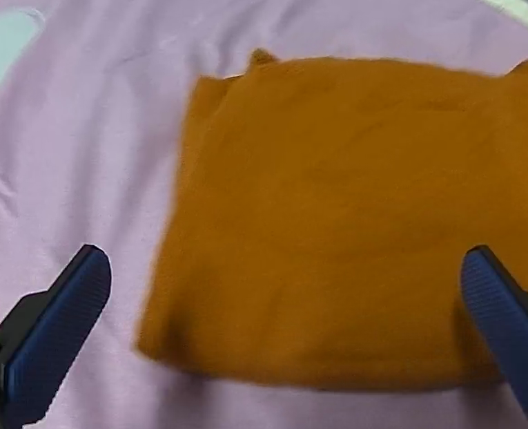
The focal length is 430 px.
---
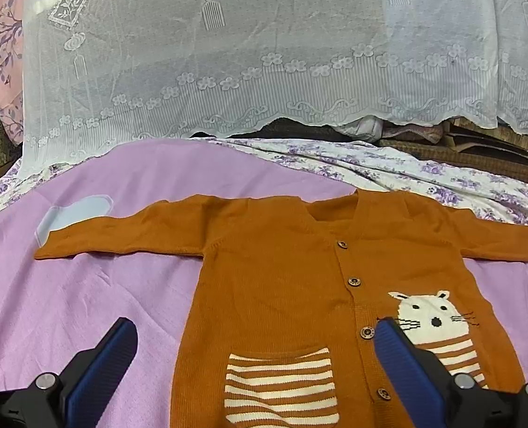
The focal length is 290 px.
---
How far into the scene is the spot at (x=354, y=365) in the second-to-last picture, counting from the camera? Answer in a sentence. The camera is 159 mm from the spot at (x=354, y=365) in the second-to-last picture.
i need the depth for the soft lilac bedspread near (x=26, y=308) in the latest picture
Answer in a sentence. The camera is 245 mm from the soft lilac bedspread near (x=26, y=308) in the latest picture.
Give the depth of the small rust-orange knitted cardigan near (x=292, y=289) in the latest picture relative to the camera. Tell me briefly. I'd estimate 277 mm.
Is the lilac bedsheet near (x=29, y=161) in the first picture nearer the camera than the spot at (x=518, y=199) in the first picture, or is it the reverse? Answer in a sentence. Pretty sure it's the spot at (x=518, y=199) in the first picture.
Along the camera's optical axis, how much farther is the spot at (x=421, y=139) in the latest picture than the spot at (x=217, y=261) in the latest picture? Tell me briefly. 319 mm farther.
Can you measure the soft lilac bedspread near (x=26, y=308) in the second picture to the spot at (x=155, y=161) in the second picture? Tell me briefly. Looks like 433 mm.
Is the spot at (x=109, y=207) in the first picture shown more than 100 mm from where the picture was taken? Yes.
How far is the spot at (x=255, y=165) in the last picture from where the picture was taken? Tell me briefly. Estimated at 558 mm.
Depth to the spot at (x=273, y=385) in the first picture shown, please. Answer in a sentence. The camera is 162 mm from the spot at (x=273, y=385) in the first picture shown.
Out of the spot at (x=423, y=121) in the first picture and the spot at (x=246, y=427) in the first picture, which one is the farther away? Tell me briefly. The spot at (x=423, y=121) in the first picture.
